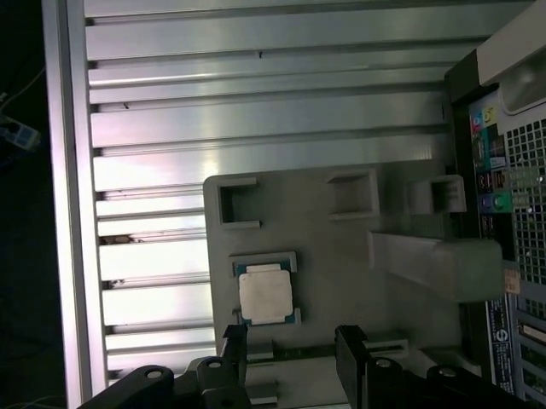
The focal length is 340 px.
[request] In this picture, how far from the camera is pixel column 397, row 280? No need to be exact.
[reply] 30 cm
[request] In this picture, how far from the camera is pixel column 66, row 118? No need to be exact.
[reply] 30 cm
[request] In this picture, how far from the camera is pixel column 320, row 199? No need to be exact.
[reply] 30 cm
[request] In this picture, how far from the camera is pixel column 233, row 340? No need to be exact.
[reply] 14 cm
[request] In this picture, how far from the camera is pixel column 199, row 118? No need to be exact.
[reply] 30 cm
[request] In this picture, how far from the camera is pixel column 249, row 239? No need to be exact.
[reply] 29 cm
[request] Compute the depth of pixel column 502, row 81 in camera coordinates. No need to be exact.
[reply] 25 cm
